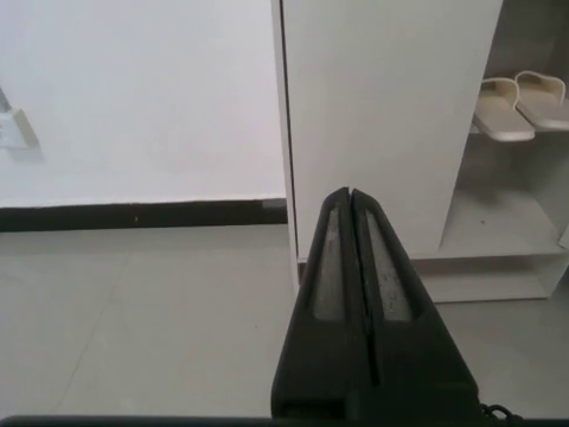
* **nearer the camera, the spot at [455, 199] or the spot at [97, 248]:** the spot at [455, 199]
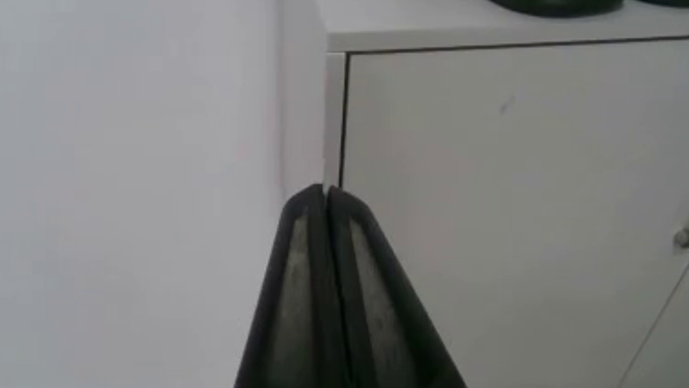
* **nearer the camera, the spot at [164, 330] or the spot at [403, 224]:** the spot at [403, 224]
